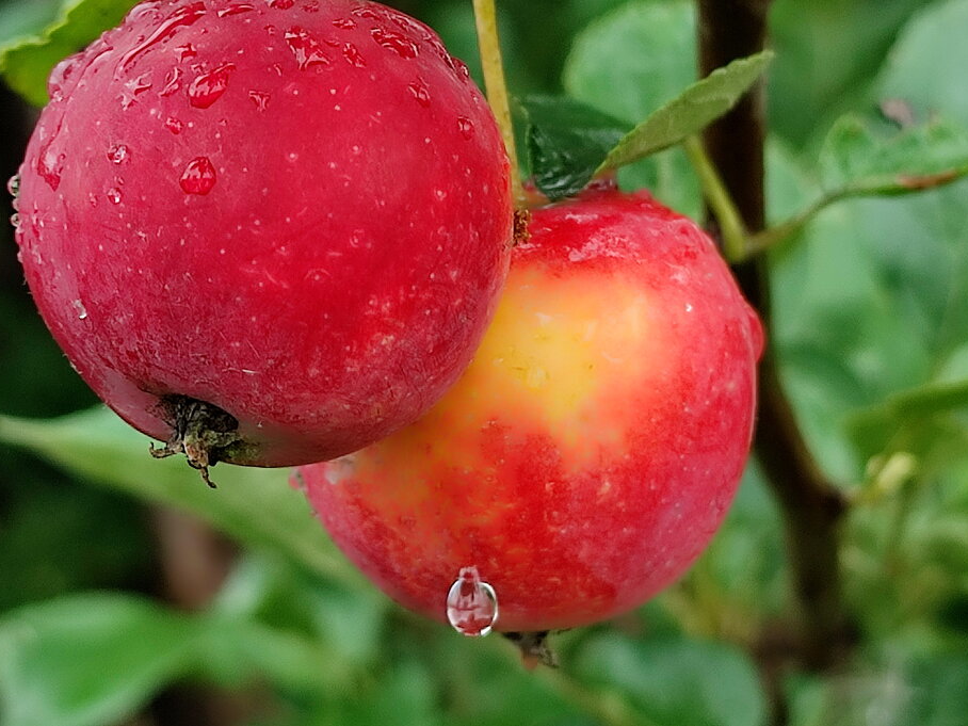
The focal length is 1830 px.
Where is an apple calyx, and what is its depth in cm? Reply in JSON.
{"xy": [203, 435], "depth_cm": 14.3}
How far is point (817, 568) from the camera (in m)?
0.23
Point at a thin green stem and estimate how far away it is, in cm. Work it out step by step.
Pixel: (720, 202)
Endpoints: (691, 136), (743, 258)
Size in pixels = √((743 − 691)² + (258 − 136)²) = 133 px
True size ≈ 1.3 cm
Distance = focal length × true size ÷ size in pixels = 1830 × 1.3 ÷ 133 = 17.9 cm
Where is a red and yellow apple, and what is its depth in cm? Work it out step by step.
Pixel: (567, 431)
Endpoints: (409, 606), (716, 254)
Size in pixels = √((716 − 409)² + (606 − 254)²) = 467 px
True size ≈ 3.9 cm
Distance = focal length × true size ÷ size in pixels = 1830 × 3.9 ÷ 467 = 15.3 cm
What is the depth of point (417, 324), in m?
0.14
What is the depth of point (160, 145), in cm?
13.6
